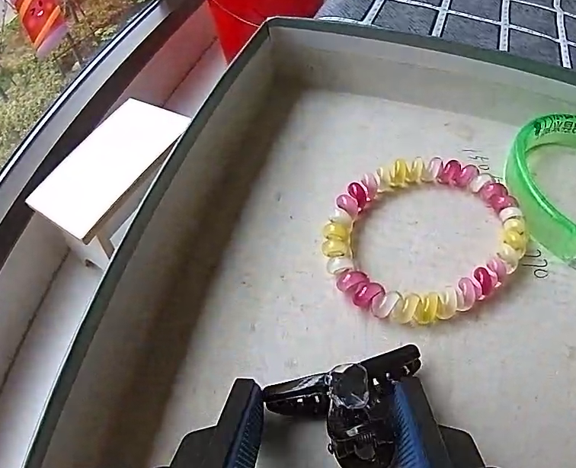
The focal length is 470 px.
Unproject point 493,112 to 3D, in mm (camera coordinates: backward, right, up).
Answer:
(-186, 88, 54)

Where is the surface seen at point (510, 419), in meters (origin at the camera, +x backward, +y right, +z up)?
(-0.114, 0.062, -0.052)

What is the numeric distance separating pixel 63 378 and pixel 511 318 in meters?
0.129

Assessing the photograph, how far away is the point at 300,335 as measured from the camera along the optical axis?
0.452 feet

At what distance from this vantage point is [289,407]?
0.119 metres

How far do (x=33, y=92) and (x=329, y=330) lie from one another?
0.878m

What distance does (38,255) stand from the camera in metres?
0.780

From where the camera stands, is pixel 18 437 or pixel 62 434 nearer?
pixel 62 434

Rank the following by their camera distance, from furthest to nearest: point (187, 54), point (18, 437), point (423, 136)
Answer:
point (187, 54)
point (18, 437)
point (423, 136)

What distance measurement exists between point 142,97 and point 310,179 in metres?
0.958

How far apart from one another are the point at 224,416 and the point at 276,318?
4.9cm

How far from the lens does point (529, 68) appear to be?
16.8 cm

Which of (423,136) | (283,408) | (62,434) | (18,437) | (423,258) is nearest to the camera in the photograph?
(62,434)

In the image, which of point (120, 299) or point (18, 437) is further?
point (18, 437)

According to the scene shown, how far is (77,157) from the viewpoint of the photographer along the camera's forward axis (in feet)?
2.466

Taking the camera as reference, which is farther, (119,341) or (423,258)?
(423,258)

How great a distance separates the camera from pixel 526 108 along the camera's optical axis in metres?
0.179

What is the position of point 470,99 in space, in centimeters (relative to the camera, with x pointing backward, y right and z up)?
(-18.7, 7.7, 5.9)

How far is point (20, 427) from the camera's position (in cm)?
66.0

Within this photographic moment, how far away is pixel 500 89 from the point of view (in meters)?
0.178

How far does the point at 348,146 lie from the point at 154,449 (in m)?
0.130

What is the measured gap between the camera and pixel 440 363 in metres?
0.127

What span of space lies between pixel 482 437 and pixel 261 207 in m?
0.106
